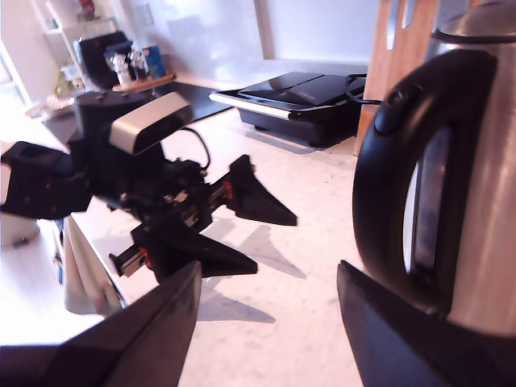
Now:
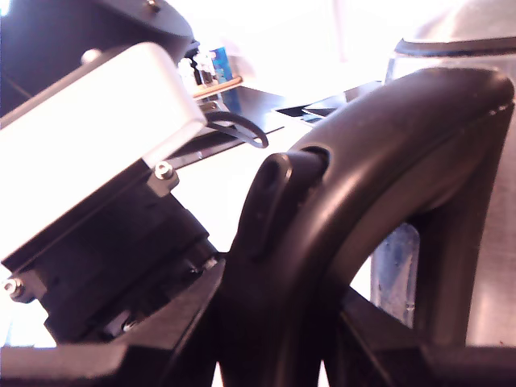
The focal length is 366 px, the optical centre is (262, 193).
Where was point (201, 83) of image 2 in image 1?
[135, 79]
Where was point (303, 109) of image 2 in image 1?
[238, 92]
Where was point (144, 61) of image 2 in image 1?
moved
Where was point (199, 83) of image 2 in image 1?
[134, 79]
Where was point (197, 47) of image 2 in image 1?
[131, 46]
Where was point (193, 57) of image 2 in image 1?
[127, 54]
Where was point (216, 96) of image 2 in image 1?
[150, 91]
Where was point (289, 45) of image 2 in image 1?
[218, 44]
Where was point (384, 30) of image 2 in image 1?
[295, 31]
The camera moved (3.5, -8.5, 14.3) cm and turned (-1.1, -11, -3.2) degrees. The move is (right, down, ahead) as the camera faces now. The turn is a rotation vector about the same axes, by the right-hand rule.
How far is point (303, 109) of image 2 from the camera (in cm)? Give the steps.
Same point in image 1: (238, 92)
Lens distortion: small
Corrected for the turn = (238, 92) rotated by (1.1, 11, 3.2) degrees = (315, 84)
Parallax in y = 84 − 109 = -25 px
Pixels from centre = 84 − 193 = -109 px
Depth = (focal length × move down − pixels from centre × move ahead) ÷ parallax = (366 × (-8.5) − (-109) × 14.3) ÷ (-25) = (-3111 − (-1558.7)) ÷ (-25) = -1552.3 ÷ (-25) = 62.1 cm
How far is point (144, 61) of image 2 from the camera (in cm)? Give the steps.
Same point in image 1: it moved, so can't triangulate
Depth ≈ 10.1 cm
